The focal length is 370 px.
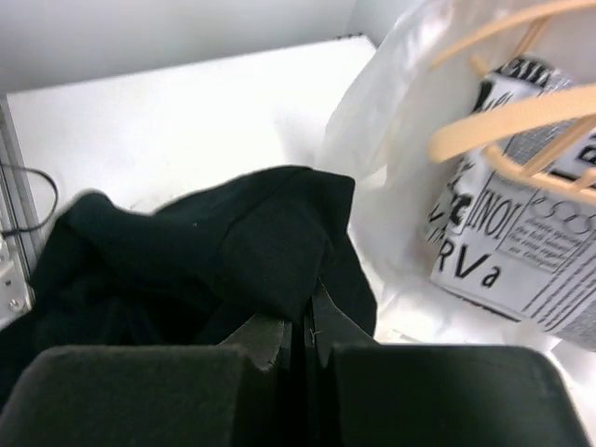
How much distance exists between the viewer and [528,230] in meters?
0.330

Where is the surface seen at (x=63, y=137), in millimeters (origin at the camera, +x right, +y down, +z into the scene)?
(-358, -133, 544)

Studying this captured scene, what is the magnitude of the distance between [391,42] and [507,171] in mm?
156

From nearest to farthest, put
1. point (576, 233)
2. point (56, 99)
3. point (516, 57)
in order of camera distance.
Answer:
point (516, 57)
point (576, 233)
point (56, 99)

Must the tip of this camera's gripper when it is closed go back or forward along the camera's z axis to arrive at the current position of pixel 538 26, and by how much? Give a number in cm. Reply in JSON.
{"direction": "forward", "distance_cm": 10.5}

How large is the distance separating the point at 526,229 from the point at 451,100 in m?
0.136

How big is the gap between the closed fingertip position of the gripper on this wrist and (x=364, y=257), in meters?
0.387

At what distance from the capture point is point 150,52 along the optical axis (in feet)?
2.397

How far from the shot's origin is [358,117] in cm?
40.4

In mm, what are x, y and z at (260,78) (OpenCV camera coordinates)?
(-79, -276, 684)

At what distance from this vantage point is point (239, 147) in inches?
23.58

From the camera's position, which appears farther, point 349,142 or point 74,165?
point 74,165

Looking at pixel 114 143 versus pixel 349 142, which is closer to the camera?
pixel 349 142

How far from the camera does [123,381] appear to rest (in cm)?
3.2

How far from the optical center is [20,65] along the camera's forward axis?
63.5 cm

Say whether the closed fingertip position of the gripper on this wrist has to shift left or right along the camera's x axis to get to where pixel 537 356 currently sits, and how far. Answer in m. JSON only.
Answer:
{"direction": "right", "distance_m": 0.024}

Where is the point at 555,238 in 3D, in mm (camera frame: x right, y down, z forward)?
(224, 11, 321)

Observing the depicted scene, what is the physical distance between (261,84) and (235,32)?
0.667 feet

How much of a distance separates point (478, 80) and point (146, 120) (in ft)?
1.617

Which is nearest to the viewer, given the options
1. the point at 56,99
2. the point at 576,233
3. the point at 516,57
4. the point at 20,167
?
the point at 516,57

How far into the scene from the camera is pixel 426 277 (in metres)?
0.506

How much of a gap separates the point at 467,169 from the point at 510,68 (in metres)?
0.087

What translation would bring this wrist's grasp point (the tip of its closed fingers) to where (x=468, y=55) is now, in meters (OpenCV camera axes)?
(0.134, -0.159, 0.139)

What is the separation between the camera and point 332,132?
1.534ft

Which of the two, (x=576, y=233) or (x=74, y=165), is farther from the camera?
(x=74, y=165)

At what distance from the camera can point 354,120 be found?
412mm

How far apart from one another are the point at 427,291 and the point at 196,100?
48.6 cm
